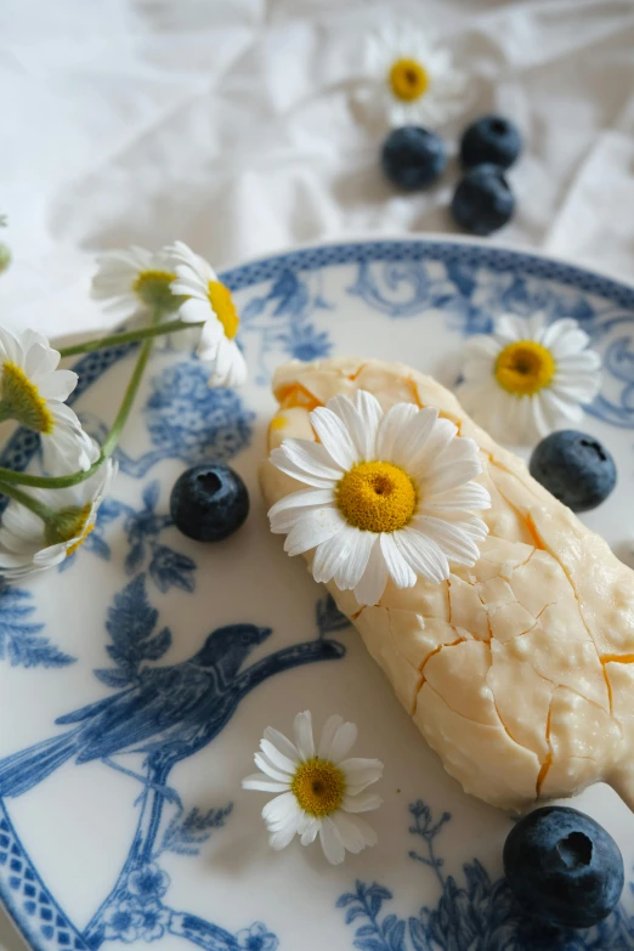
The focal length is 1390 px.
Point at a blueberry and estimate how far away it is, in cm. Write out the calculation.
Pixel: (564, 867)
Edge pixels: (520, 820), (607, 913)
Size in the image = √((607 - 520)² + (913 - 820)²) = 127 px
Actual size ≈ 1.8 cm
Depth = focal length × actual size / size in the image = 1390 × 1.8 / 127 = 19.7 cm
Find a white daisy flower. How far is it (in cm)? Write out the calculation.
Pixel: (380, 497)
Edge pixels: (271, 460), (482, 521)
Size in the image = √((482 - 271)² + (521 - 460)²) = 220 px
Actual size ≈ 3.2 cm
Depth = focal length × actual size / size in the image = 1390 × 3.2 / 220 = 20.2 cm
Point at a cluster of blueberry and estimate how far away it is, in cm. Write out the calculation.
Pixel: (476, 162)
Edge pixels: (383, 145), (508, 184)
Size in the image = √((508 - 383)² + (184 - 145)²) = 131 px
Actual size ≈ 2.7 cm
Depth = focal length × actual size / size in the image = 1390 × 2.7 / 131 = 28.6 cm
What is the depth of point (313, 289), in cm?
26.0
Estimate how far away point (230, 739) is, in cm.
21.2
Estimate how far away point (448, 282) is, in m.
0.262
